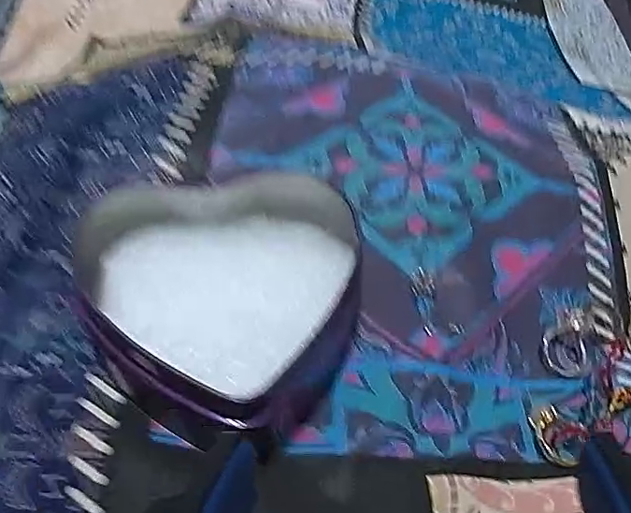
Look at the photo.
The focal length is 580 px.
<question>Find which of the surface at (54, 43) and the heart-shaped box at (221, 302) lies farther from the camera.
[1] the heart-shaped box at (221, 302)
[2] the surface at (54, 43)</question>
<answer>[2]</answer>
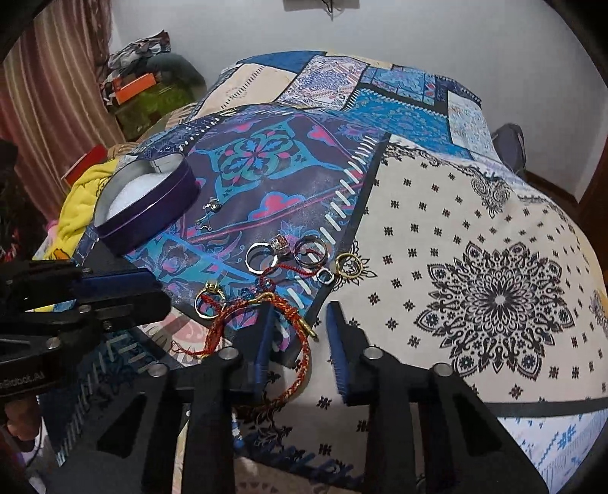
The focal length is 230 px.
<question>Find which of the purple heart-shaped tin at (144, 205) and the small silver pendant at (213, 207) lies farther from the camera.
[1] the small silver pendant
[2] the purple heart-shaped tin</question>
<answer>[1]</answer>
